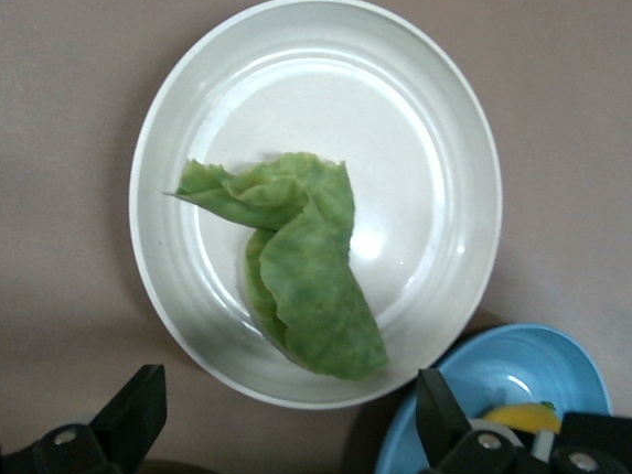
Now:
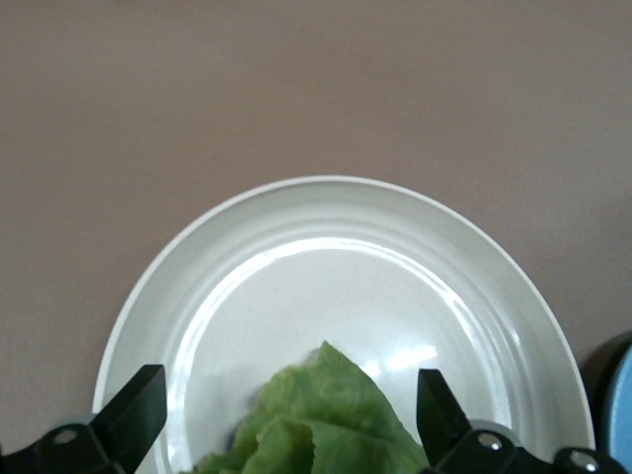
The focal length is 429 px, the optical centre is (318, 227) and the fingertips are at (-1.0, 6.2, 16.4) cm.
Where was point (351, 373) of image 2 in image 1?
[347, 194]
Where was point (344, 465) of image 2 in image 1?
[308, 239]
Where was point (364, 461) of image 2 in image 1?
[321, 247]
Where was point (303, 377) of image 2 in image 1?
[318, 169]
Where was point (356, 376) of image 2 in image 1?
[349, 199]
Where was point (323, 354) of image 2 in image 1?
[339, 168]
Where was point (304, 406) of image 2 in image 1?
[306, 186]
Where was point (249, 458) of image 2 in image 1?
[257, 185]
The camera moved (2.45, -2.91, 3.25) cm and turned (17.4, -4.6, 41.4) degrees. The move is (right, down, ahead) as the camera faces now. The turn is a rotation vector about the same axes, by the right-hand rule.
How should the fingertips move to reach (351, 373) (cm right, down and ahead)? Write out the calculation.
Same point in image 1: (347, 194)
Lens distortion: small
Corrected for the turn = (347, 194) rotated by (-17.4, 4.6, -41.4) degrees = (396, 291)
Shift in y = 291 - 373 = -82 px
Pixels from centre = 291 - 227 = 64 px
Depth = (focal length * move down - pixels from centre * move ahead) / shift = (429 * (-2.91) - 64 * 3.25) / (-82) = (-1248.39 - 208) / (-82) = -1456.39 / (-82) = 17.8 cm
Right of the camera = (x - centre x) * depth / focal length = (351 - 318) * 17.8 / 429 = 1.4 cm
Down from the camera = (y - centre y) * depth / focal length = (373 - 227) * 17.8 / 429 = 6.1 cm
Offset = (right, down, depth) - fingertips = (1.4, 6.1, 17.8) - (-1.0, 6.2, 16.4) = (2.4, -0.1, 1.4) cm
Between the fingers? maybe
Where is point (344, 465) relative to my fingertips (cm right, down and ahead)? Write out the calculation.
Same point in image 1: (308, 239)
Lens distortion: small
Corrected for the turn = (308, 239) rotated by (-17.4, 4.6, -41.4) degrees = (398, 355)
Shift in y = 355 - 465 = -110 px
Pixels from centre = 355 - 227 = 128 px
Depth = (focal length * move down - pixels from centre * move ahead) / shift = (429 * (-2.91) - 128 * 3.25) / (-110) = (-1248.39 - 416) / (-110) = -1664.39 / (-110) = 15.1 cm
Right of the camera = (x - centre x) * depth / focal length = (344 - 318) * 15.1 / 429 = 0.9 cm
Down from the camera = (y - centre y) * depth / focal length = (465 - 227) * 15.1 / 429 = 8.4 cm
Offset = (right, down, depth) - fingertips = (0.9, 8.4, 15.1) - (-1.0, 6.2, 16.4) = (1.9, 2.2, -1.3) cm
Between the fingers? no
